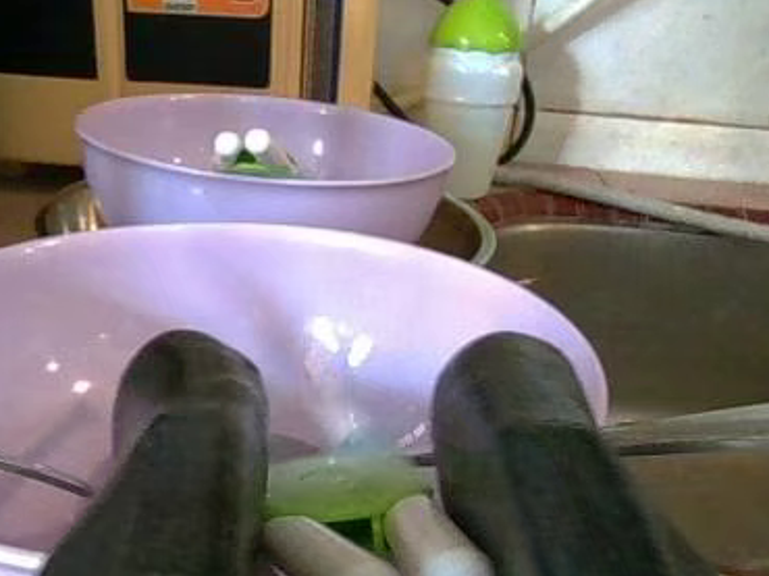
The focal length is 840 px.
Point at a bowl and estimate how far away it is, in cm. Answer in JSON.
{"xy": [400, 154], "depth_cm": 35.1}
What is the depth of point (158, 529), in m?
0.064
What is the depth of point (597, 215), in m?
0.493
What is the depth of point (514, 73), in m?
0.449
